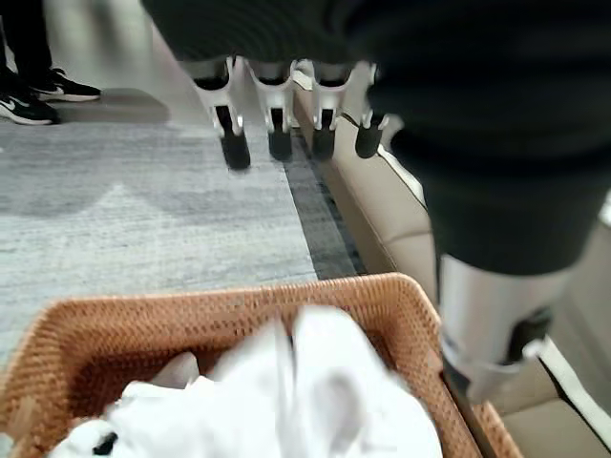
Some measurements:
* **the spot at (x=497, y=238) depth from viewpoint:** 65mm
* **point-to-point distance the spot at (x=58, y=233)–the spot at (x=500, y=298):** 842mm
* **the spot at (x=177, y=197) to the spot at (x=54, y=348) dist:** 607mm
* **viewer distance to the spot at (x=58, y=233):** 656mm
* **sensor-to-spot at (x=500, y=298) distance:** 72mm
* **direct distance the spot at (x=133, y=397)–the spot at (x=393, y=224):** 394mm
